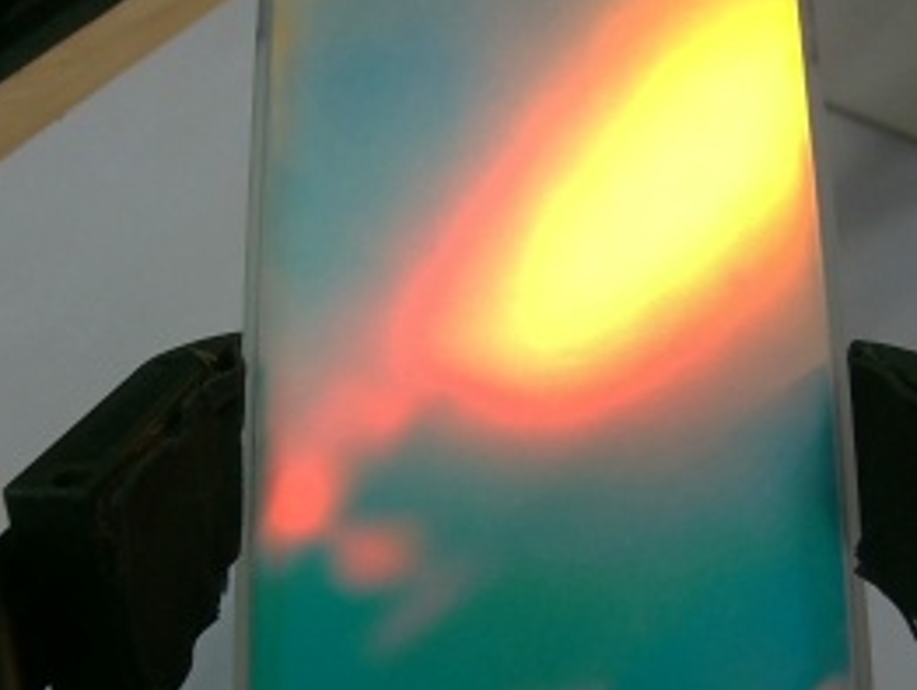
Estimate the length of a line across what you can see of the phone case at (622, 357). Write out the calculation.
True size ≈ 6.2 cm
Edge pixels: (253, 357), (831, 357)
Size in the image = 831 - 253 = 578 px
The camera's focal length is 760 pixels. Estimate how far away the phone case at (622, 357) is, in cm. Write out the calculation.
Depth = focal length · true size / size in the image = 760 · 6.2 / 578 = 8.2 cm
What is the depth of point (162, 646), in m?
0.071
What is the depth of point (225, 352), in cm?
8.5
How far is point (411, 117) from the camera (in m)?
0.083
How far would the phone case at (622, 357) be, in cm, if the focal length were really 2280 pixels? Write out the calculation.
Depth = focal length · true size / size in the image = 2280 · 6.2 / 578 = 24.5 cm
